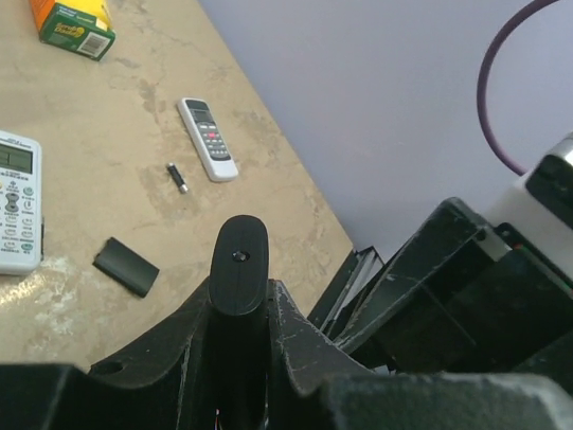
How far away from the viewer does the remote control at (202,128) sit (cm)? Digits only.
59.7

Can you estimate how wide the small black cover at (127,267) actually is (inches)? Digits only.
1.4

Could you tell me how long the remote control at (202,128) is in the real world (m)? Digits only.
0.134

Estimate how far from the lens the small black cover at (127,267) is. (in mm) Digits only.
419

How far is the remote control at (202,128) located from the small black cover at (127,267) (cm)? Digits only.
25.8

